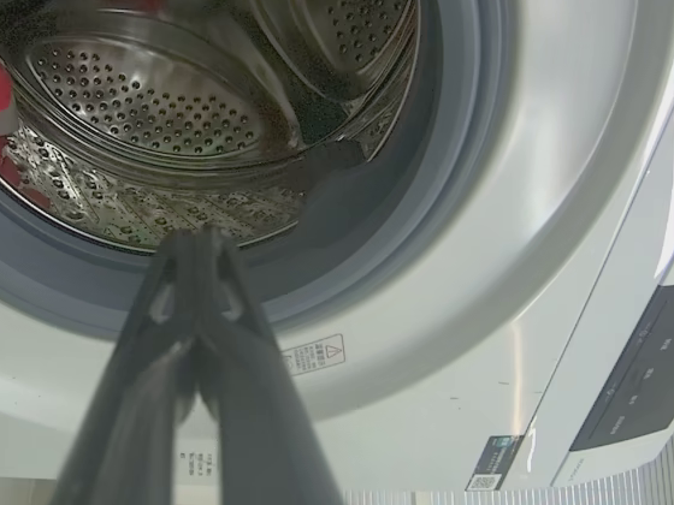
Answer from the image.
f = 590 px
From the lens, the spot at (392, 254) is about 0.362 m away.
Depth comparison of the spot at (137, 122) and the spot at (417, 120): the farther is the spot at (137, 122).
The photo places the spot at (184, 161) at a depth of 0.735 m.
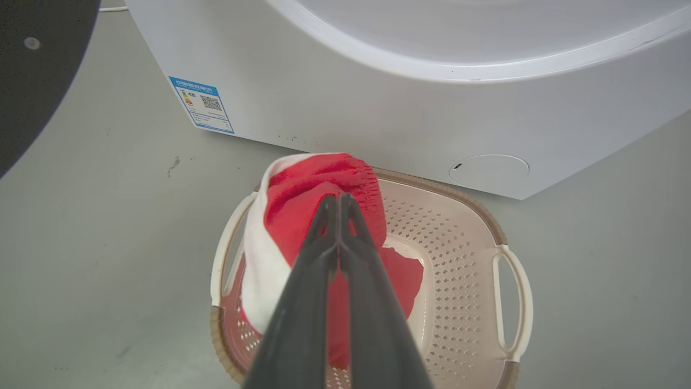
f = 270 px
From the lens, the blue-edged label seen at (202, 104) is about 0.400 m away.
Depth comparison of the spot at (486, 249) and the clothes seen at (303, 183): the farther is the spot at (486, 249).
The photo places the basket seen at (459, 259) at a depth of 0.359 m.
